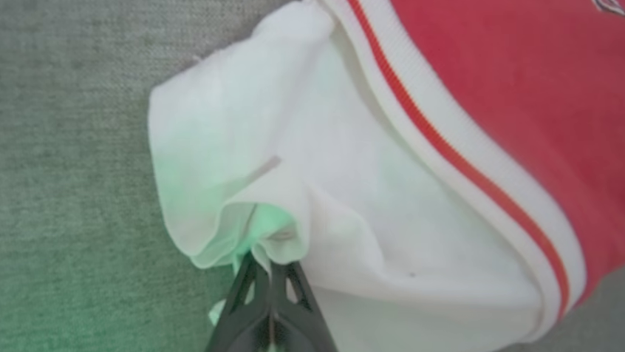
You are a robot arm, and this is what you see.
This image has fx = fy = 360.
camera to the spot at pixel x=231, y=96 distance pls
Write numbers in words.
=> four inches
What distance separates the spot at pixel x=243, y=41 from the camera? Write numbers in words.
=> four inches
Compute the depth of the spot at pixel x=167, y=268 in camera coordinates. Write numbers in words.
=> four inches
From where this photo was taken, how far away is the spot at pixel x=64, y=69? Write numbers in words.
=> three inches
how far away is the spot at pixel x=64, y=69 from the spot at pixel x=167, y=268
Write numbers in words.
=> two inches
Estimate depth: the spot at pixel x=60, y=173. Write numbers in words.
=> three inches
How far does the camera sit from the spot at pixel x=168, y=3? Write numbers in words.
=> four inches
